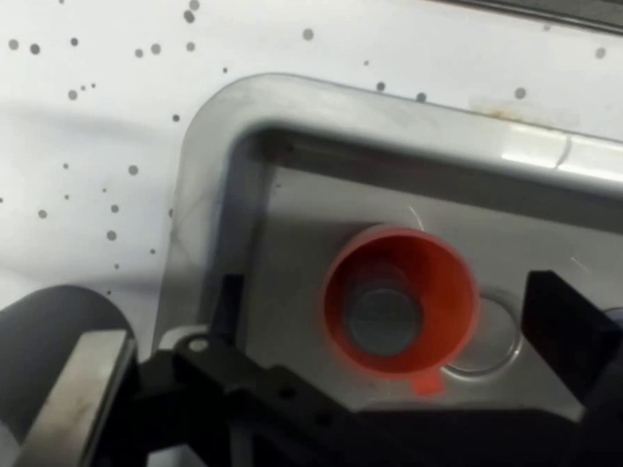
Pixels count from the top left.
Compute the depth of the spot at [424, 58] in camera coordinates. 14.9 cm.
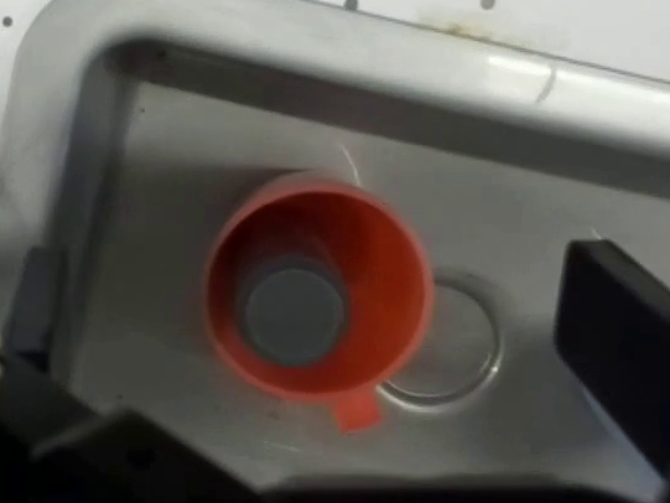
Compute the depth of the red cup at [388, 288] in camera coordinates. 22.2 cm.
